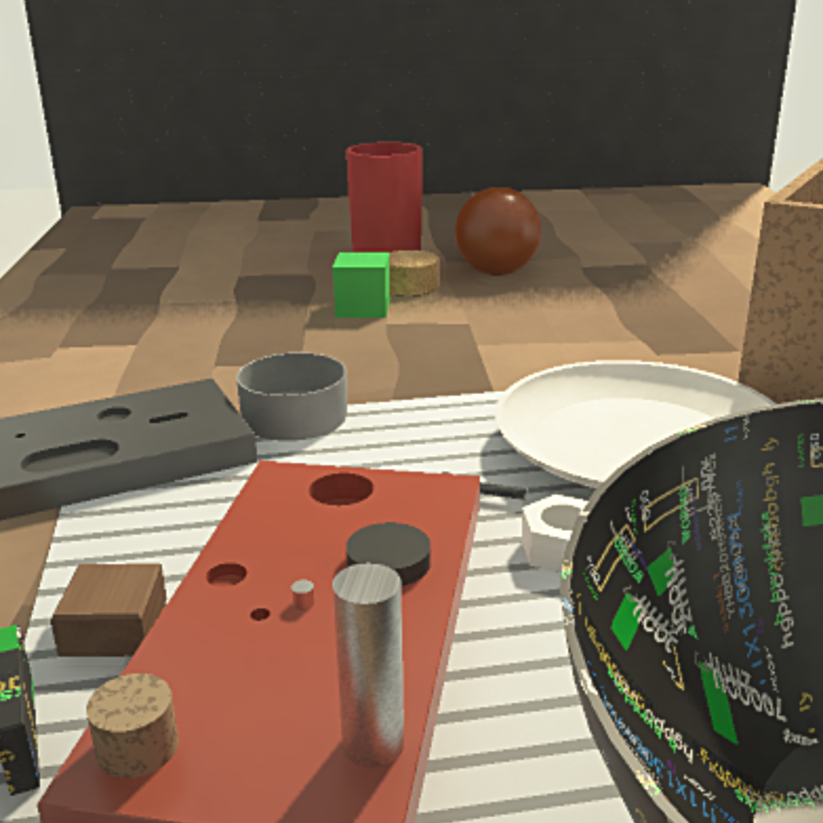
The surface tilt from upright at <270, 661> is 90°.
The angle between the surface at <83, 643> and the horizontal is 90°.
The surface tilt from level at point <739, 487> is 68°.
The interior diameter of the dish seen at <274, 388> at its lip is 5.7 cm.
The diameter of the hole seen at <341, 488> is 2.9 cm.
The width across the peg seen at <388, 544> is 3.3 cm.
